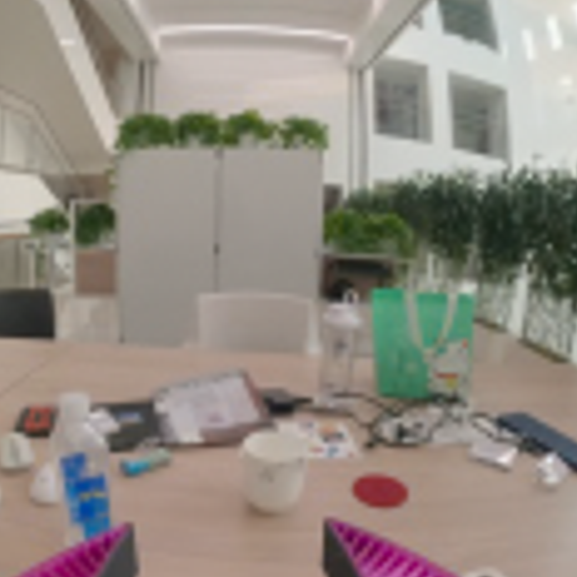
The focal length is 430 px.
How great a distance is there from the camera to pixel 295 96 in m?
7.578

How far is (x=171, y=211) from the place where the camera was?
314.8 centimetres

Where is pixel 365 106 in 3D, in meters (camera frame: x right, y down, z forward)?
(1.472, -3.356, 7.397)

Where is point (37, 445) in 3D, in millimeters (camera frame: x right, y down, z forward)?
(-442, 266, 639)

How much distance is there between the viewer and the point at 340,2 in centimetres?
583.9

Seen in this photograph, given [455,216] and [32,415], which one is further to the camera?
[455,216]

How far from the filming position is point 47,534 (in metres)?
0.420

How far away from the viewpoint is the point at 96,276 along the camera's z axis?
3.289 meters

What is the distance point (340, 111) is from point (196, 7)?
126.97 inches

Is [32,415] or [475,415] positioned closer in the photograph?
[32,415]

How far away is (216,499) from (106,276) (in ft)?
10.106

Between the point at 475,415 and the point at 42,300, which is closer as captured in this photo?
the point at 475,415

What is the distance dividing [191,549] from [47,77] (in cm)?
627.1

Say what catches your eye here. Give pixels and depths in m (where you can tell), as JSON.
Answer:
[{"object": "blue bottle", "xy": [87, 480]}, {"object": "white cup", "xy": [281, 470], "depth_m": 0.522}, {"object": "green container", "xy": [425, 335], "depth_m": 0.986}]

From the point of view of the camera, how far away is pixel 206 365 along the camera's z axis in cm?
118.7

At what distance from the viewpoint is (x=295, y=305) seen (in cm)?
141.0

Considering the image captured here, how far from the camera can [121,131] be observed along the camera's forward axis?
304.8 cm

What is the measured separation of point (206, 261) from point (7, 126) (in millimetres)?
3660
